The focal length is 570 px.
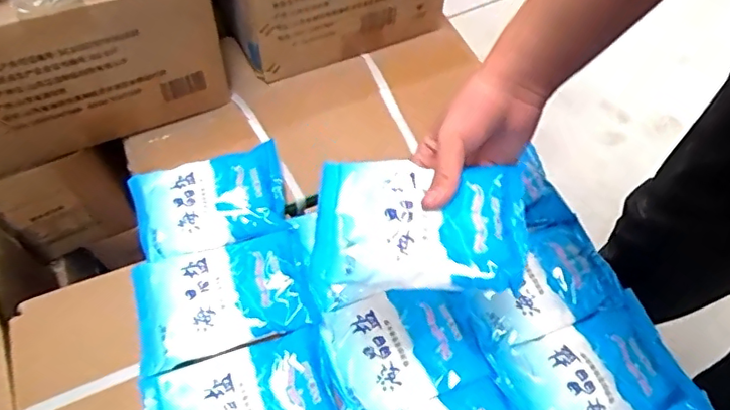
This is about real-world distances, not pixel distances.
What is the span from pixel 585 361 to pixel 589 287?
7.6 cm

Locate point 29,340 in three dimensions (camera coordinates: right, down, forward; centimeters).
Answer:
(-33.1, 13.3, 56.5)

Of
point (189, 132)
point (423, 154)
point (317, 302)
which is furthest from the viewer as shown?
point (189, 132)

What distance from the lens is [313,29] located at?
2.266 feet

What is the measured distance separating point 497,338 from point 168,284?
32.4 centimetres

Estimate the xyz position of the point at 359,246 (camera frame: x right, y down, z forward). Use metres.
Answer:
(-0.004, 0.032, 0.440)

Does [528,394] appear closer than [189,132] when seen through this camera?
Yes

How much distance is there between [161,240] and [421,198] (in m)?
0.292

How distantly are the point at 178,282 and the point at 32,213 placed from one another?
0.285m

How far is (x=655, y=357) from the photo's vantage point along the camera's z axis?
1.816 feet

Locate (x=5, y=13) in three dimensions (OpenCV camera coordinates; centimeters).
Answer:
(-32.5, -17.3, 51.8)

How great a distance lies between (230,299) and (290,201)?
14.2cm

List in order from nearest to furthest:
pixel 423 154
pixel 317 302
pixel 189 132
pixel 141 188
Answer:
pixel 423 154, pixel 317 302, pixel 141 188, pixel 189 132

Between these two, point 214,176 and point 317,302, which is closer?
point 317,302

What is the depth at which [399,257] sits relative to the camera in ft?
1.418

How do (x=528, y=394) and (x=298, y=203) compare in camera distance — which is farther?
(x=298, y=203)

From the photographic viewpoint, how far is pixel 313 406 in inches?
19.30

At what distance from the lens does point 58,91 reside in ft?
1.935

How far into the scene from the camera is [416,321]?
551 millimetres

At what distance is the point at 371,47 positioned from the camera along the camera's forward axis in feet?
2.478

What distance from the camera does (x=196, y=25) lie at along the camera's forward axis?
608 millimetres

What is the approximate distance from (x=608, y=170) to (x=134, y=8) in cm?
109.7

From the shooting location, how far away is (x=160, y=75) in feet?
2.070
